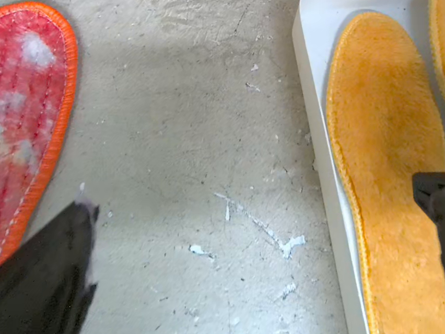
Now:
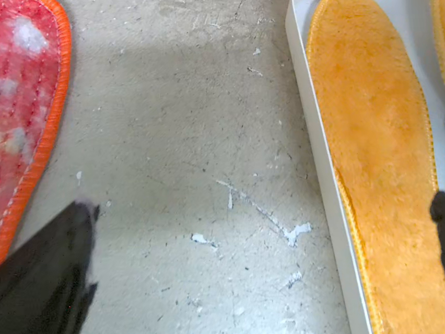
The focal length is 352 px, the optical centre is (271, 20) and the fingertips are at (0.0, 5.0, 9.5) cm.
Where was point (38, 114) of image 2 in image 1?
[45, 127]
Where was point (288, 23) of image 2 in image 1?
[295, 37]
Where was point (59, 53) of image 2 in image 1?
[66, 68]
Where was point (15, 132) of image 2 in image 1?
[23, 144]
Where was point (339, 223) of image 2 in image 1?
[341, 233]
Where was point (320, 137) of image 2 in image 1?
[325, 150]
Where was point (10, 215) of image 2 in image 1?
[16, 224]
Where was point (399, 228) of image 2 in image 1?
[404, 244]
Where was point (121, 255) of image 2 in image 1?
[121, 265]
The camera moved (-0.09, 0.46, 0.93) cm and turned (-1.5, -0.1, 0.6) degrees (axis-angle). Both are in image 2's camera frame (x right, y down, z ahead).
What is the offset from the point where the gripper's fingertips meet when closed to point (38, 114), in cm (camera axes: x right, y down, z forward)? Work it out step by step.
Match in image 1: (45, 127)
Lens distortion: small, but non-square pixels can throw off triangulation
Estimated depth ≈ 17.8 cm
Right of the camera ≈ -11.8 cm
Down from the camera ≈ 4.5 cm
Offset = (right, down, depth) - fingertips = (-11.8, 4.5, 17.8) - (0.0, 5.0, 9.5) = (-11.8, -0.5, 8.3) cm
Between the fingers? no
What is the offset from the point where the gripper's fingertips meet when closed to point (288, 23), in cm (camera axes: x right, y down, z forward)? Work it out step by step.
Match in image 1: (295, 37)
Lens distortion: small
Corrected for the turn = (295, 37) rotated by (1.5, 0.1, -0.6) degrees = (296, 28)
Shift in x = 296 - 288 = 8 px, too small to triangulate
Estimated depth ≈ 21.9 cm
Right of the camera = (x - centre x) · depth / focal length = (288 - 271) · 21.9 / 352 = 1.1 cm
Down from the camera = (y - centre y) · depth / focal length = (23 - 20) · 21.9 / 352 = 0.2 cm
Offset = (right, down, depth) - fingertips = (1.1, 0.2, 21.9) - (0.0, 5.0, 9.5) = (1.1, -4.8, 12.4) cm
Between the fingers? no
